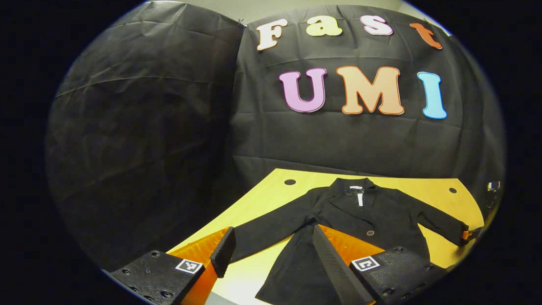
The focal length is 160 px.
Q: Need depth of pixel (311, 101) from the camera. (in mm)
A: It's about 814 mm away.
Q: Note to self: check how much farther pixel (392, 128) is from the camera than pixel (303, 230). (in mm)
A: It's 243 mm farther away.
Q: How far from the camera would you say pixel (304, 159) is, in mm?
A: 914 mm from the camera.
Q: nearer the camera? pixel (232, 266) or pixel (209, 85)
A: That's pixel (232, 266).
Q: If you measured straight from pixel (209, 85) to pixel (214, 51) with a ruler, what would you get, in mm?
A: About 288 mm apart.
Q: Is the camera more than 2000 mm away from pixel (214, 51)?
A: no
